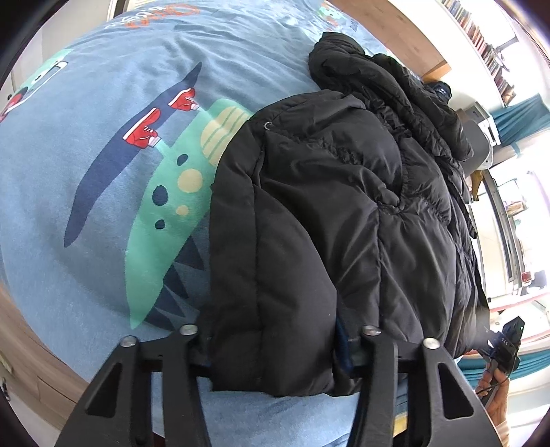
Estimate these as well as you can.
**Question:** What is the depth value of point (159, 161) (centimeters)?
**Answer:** about 12.9 centimeters

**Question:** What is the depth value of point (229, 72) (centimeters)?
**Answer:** about 18.9 centimeters

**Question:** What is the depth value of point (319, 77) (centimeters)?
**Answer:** about 25.0 centimeters

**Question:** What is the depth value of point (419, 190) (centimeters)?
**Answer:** about 18.1 centimeters

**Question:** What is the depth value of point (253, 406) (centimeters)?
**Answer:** about 10.4 centimeters

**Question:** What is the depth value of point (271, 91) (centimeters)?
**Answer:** about 20.5 centimeters

